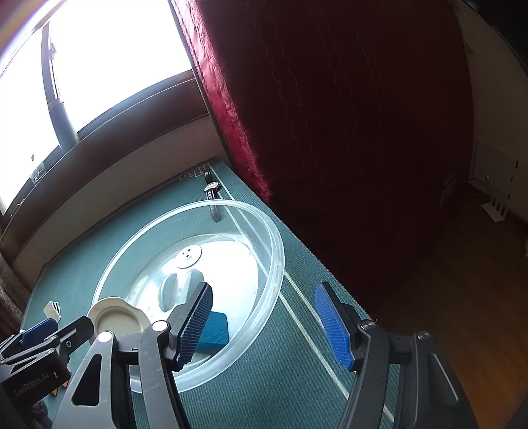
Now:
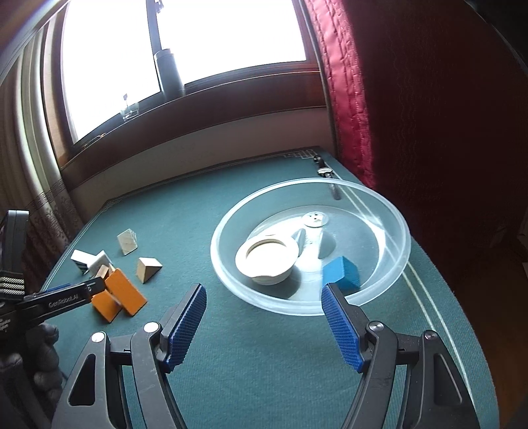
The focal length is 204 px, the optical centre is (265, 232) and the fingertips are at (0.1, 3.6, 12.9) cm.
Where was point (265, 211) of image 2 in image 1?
[146, 256]
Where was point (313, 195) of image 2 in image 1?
[192, 223]
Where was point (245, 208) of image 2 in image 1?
[122, 261]
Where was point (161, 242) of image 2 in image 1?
[74, 309]
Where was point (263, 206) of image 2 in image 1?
[143, 250]
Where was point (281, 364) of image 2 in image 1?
out of view
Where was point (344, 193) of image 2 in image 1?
[226, 210]
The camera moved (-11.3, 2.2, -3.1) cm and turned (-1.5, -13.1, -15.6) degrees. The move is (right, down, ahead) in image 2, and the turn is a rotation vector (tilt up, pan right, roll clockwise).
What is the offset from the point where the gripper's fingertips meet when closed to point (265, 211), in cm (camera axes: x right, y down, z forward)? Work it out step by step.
Same point in image 1: (146, 256)
Lens distortion: too large to triangulate
Depth ~ 30.7 cm
Right of the camera = (x - centre x) * depth / focal length = (265 - 265) * 30.7 / 204 = 0.0 cm
Down from the camera = (y - centre y) * depth / focal length = (211 - 232) * 30.7 / 204 = -3.2 cm
Offset = (right, down, depth) - fingertips = (0.0, -3.2, 30.7) - (0.1, 3.6, 12.9) = (-0.1, -6.8, 17.8) cm
Between the fingers? no
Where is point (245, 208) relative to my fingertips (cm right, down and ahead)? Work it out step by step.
Same point in image 1: (122, 261)
Lens distortion: too large to triangulate
Depth ~ 29.1 cm
Right of the camera = (x - centre x) * depth / focal length = (245 - 265) * 29.1 / 204 = -2.9 cm
Down from the camera = (y - centre y) * depth / focal length = (208 - 232) * 29.1 / 204 = -3.4 cm
Offset = (right, down, depth) - fingertips = (-2.9, -3.4, 29.1) - (0.1, 3.6, 12.9) = (-3.0, -7.0, 16.2) cm
Between the fingers? no
